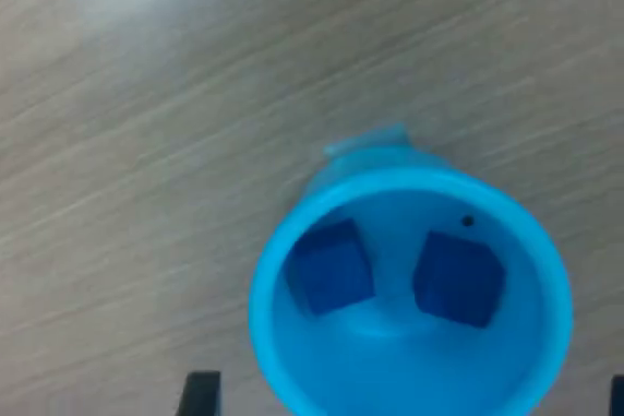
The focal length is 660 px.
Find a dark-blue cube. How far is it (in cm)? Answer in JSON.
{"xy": [460, 274], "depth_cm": 25.3}
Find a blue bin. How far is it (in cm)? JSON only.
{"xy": [373, 356], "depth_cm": 27.9}
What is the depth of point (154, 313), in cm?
30.1
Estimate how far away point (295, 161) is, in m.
0.277
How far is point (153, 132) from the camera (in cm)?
27.9
